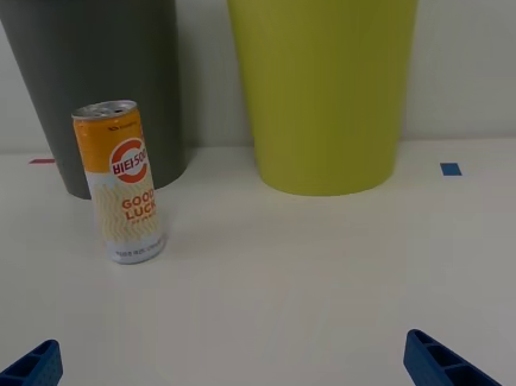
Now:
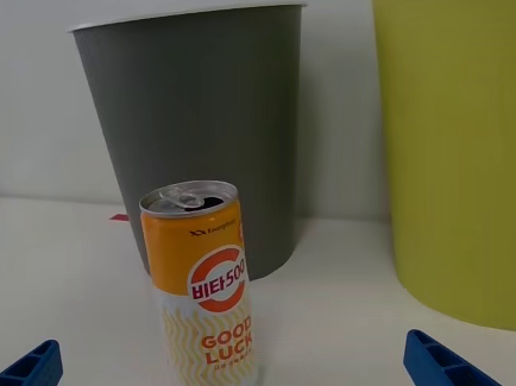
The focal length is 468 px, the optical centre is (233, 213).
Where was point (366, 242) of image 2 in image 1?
[240, 159]
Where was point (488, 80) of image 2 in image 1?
[292, 28]
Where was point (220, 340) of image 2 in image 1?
[134, 202]
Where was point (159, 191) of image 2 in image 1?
[83, 108]
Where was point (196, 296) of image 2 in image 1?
[116, 172]
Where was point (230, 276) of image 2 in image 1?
[136, 158]
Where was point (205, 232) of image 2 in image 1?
[118, 128]
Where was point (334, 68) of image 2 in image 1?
[206, 24]
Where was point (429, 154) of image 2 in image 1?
[266, 81]
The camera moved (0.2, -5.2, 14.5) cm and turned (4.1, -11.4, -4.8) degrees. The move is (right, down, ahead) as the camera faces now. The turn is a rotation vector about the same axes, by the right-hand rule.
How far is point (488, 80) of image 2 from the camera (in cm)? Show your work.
In image 1: (292, 28)
Lens distortion: small
Without the rotation = (292, 28) rotated by (-4.1, 11.4, 4.8) degrees = (402, 67)
Shift in x = 402 - 488 = -86 px
Pixels from centre = 402 - 233 = 169 px
Depth = (focal length * move right - pixels from centre * move ahead) / shift = (468 * 0.2 - 169 * 14.5) / (-86) = (93.6 - 2450.5) / (-86) = -2356.9 / (-86) = 27.4 cm
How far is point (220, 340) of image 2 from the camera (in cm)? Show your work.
In image 1: (134, 202)
Lens distortion: small
Without the rotation = (134, 202) rotated by (-4.1, 11.4, 4.8) degrees = (228, 231)
Shift in y = 231 - 340 = -109 px
Pixels from centre = 231 - 213 = 18 px
Depth = (focal length * move down - pixels from centre * move ahead) / shift = (468 * (-5.2) - 18 * 14.5) / (-109) = (-2433.6 - 261) / (-109) = -2694.6 / (-109) = 24.7 cm
